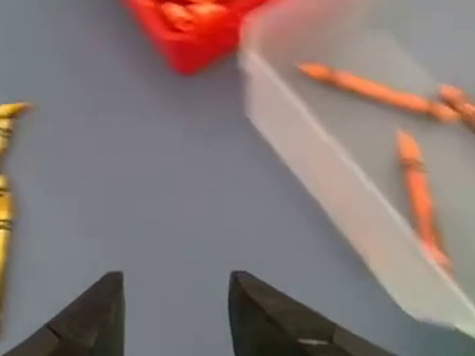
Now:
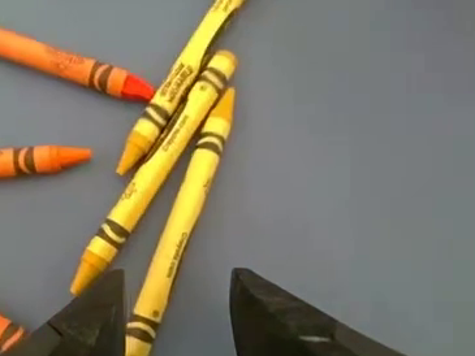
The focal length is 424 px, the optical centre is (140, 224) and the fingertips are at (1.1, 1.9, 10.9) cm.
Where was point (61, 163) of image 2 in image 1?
out of view
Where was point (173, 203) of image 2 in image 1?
out of view
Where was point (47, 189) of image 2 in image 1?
out of view
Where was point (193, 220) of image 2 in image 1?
[1, 267]
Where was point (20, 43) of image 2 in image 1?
out of view
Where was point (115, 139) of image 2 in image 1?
out of view
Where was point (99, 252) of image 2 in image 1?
out of view
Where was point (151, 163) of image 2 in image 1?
out of view
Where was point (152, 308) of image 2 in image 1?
out of view
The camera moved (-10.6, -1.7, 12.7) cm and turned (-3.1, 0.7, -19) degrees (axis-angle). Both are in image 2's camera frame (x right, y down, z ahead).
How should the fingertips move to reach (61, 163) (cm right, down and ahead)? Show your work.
In image 1: out of view, so can't triangulate
Depth by eye ~ 13.3 cm
Right of the camera = (x - centre x) * depth / focal length = (61 - 140) * 13.3 / 424 = -2.5 cm
Down from the camera = (y - centre y) * depth / focal length = (163 - 224) * 13.3 / 424 = -1.9 cm
From the fingertips = (right, down, depth) - fingertips = (-2.5, -1.9, 13.3) - (1.1, 1.9, 10.9) = (-3.6, -3.8, 2.4) cm
Between the fingers? no
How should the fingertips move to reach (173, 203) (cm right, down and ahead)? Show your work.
In image 1: out of view, so can't triangulate
Depth by eye ~ 13.0 cm
Right of the camera = (x - centre x) * depth / focal length = (173 - 140) * 13.0 / 424 = 1.0 cm
Down from the camera = (y - centre y) * depth / focal length = (203 - 224) * 13.0 / 424 = -0.6 cm
From the fingertips = (right, down, depth) - fingertips = (1.0, -0.6, 13.0) - (1.1, 1.9, 10.9) = (-0.1, -2.5, 2.1) cm
Between the fingers? no
